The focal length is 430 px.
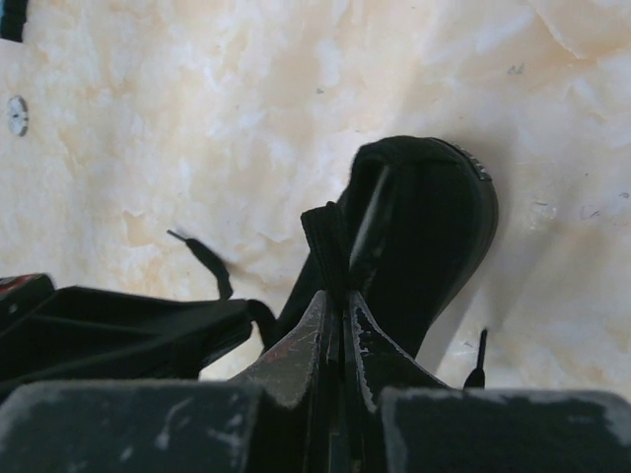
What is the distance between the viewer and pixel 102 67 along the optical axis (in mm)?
357

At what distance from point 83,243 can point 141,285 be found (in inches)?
3.68

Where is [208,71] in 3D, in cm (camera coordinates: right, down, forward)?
(-6.8, -10.7, 28.2)

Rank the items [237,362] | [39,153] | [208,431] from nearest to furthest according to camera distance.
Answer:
[208,431] < [237,362] < [39,153]

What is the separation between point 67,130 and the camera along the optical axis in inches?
15.81

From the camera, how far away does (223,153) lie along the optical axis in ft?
0.92

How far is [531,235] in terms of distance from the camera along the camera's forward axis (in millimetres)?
173

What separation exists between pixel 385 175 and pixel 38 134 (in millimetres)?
425

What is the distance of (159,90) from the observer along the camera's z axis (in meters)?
0.32

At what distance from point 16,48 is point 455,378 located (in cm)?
50.8

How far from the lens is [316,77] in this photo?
9.11 inches

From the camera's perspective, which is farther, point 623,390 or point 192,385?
point 623,390

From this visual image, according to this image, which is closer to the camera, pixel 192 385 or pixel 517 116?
pixel 192 385

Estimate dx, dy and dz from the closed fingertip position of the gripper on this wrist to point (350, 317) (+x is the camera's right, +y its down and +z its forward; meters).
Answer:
(0.000, 0.000, -0.034)

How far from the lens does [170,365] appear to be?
165 mm

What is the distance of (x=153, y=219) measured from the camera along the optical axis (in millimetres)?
336

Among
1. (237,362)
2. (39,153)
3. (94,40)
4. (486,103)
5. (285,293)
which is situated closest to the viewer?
(486,103)

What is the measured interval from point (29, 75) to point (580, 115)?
1.585 feet

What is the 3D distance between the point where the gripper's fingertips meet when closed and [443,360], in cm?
8.5

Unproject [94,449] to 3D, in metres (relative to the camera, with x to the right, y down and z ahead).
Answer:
(-0.016, 0.015, 0.031)

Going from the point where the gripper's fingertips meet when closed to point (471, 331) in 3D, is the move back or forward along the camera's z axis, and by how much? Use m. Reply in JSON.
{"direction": "forward", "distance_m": 0.044}

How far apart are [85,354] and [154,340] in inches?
1.01

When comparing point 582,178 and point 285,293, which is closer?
point 582,178

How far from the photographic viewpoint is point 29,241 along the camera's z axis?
478 millimetres

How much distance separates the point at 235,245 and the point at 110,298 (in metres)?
0.10

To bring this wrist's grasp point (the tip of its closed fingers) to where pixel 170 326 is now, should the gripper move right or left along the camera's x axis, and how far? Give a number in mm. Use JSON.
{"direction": "left", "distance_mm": 67}

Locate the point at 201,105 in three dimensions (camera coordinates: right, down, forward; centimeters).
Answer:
(-7.5, -8.7, 29.0)
